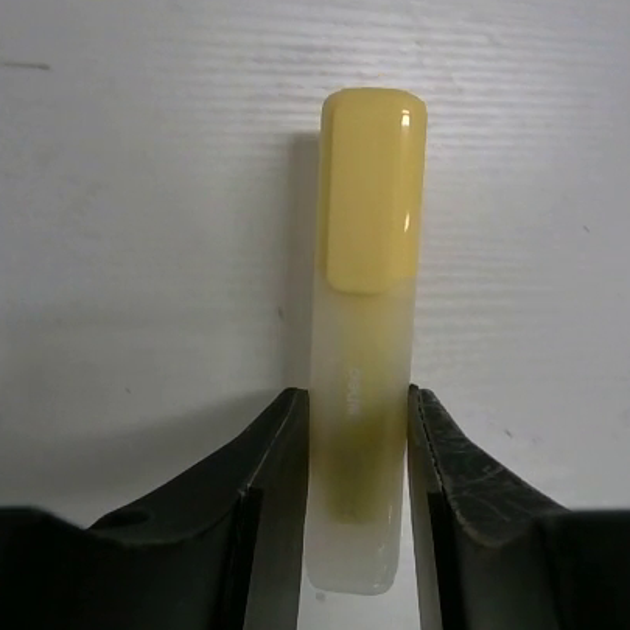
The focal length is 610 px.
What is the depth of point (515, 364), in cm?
18.8
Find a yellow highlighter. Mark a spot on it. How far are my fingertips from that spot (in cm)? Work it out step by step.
Where the fingertips would meet: pixel (358, 400), depth ≈ 14.9 cm
Yellow highlighter: pixel (372, 134), depth ≈ 12.9 cm
Ahead = object depth - fingertip depth = 12.9 - 14.9 = -2.0 cm
Right of the fingertips ≈ 0.4 cm
Down from the fingertips ≈ -5.9 cm
Distance = sqrt(ahead^2 + right^2 + down^2) = sqrt((-2.0)^2 + 0.4^2 + (-5.9)^2) = 6.2 cm
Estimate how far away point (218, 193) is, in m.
0.15
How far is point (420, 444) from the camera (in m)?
0.11
